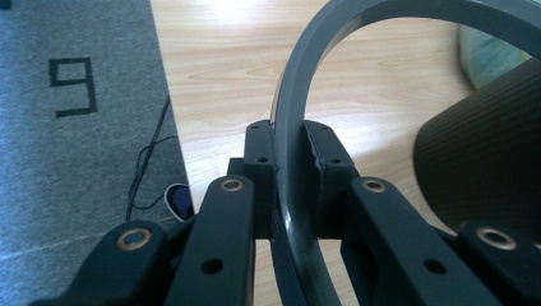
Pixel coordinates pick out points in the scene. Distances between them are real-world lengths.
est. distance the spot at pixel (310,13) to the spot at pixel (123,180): 74.6 cm
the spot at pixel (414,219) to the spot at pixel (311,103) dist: 33.2 cm
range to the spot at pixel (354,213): 7.4 cm
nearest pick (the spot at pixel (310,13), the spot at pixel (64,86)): The spot at pixel (310,13)
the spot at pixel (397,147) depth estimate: 39.9 cm
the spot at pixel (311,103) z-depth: 38.3 cm
